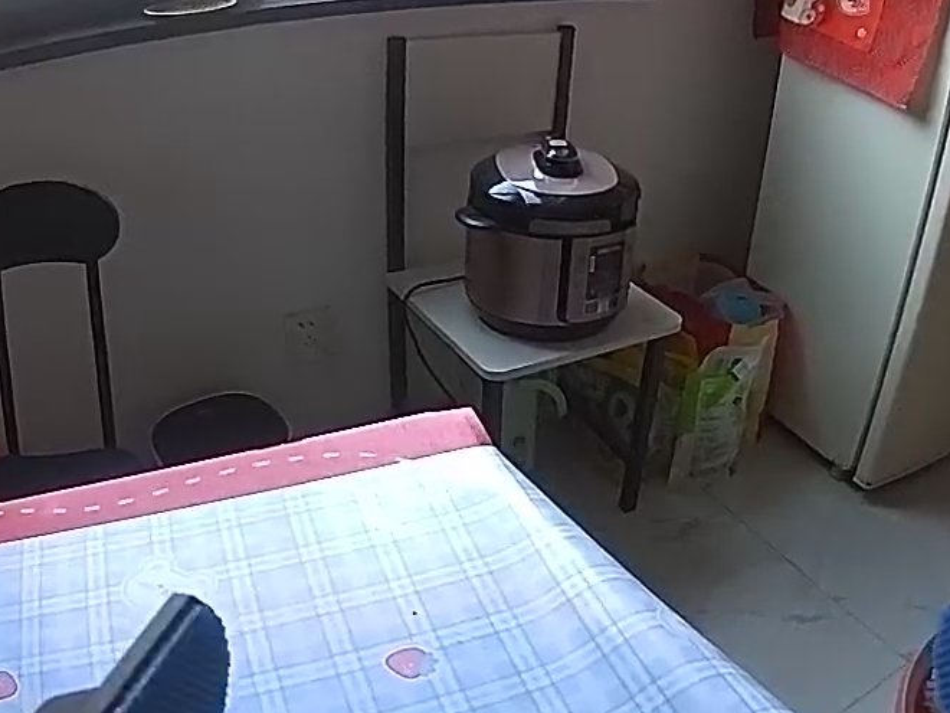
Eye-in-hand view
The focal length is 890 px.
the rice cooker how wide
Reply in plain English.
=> 27 cm wide.
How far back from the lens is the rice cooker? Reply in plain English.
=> Roughly 130 cm.
